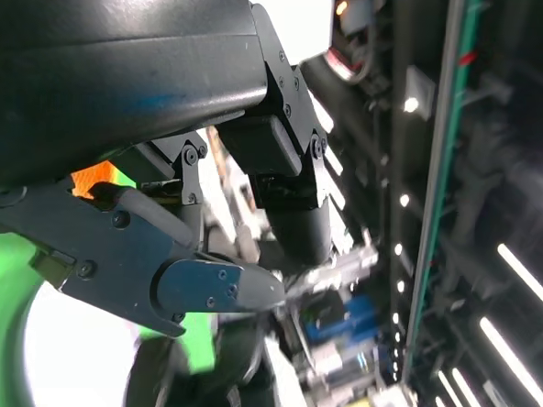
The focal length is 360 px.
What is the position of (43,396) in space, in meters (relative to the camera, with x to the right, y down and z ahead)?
(-0.185, 0.157, 0.293)

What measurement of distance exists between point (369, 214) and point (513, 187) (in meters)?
2.995

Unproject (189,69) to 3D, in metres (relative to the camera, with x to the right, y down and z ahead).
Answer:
(-0.016, -0.025, 0.068)

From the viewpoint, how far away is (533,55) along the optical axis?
2672mm

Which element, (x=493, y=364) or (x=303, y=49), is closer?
(x=303, y=49)

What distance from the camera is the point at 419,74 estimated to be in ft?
11.571

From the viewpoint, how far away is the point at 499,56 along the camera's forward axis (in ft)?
9.702

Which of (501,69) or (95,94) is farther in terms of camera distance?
(501,69)

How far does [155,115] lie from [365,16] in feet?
15.206

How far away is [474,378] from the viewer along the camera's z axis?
5219 millimetres

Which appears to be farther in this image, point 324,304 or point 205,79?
point 324,304

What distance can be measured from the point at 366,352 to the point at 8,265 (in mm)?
6054

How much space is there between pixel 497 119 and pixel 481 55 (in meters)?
0.594

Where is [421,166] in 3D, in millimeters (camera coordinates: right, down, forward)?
(1932, -479, 4591)

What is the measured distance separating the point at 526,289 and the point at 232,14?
4.596 m

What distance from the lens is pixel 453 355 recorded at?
5.564m

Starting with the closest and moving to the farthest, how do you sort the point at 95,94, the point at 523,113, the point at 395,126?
the point at 95,94, the point at 523,113, the point at 395,126

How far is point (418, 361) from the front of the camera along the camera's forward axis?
611.7 centimetres

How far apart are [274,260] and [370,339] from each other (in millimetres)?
4247

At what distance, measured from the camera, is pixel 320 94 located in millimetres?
5600

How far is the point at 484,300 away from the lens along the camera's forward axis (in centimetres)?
438.0

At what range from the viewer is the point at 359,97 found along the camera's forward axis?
205.35 inches

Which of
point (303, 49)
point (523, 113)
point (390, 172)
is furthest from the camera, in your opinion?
point (390, 172)
